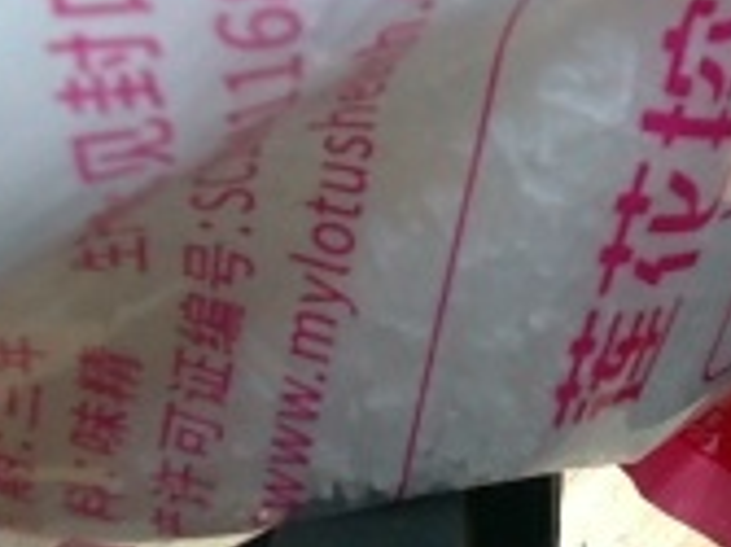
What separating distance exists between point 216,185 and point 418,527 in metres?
0.03

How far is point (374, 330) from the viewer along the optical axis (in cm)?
6.4

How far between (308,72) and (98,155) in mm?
12

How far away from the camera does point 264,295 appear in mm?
63

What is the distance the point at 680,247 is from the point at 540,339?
0.039ft

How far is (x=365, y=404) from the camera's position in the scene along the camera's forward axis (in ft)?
0.22

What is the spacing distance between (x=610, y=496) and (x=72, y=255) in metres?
0.17

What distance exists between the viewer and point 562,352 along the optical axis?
66 mm

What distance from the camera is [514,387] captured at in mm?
67

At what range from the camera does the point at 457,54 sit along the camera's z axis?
56 mm

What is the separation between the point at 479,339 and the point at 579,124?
16 millimetres

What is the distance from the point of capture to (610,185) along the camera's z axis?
0.06 metres

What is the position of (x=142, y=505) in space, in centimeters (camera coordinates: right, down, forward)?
(-1.5, 1.6, 7.3)

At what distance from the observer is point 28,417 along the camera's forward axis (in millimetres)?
68

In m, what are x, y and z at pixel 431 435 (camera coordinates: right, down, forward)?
(0.005, 0.011, 0.068)

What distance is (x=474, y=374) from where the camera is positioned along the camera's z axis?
0.07 m

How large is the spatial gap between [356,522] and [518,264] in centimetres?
2.2

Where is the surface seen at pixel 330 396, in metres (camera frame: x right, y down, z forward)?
(-0.002, 0.008, 0.066)
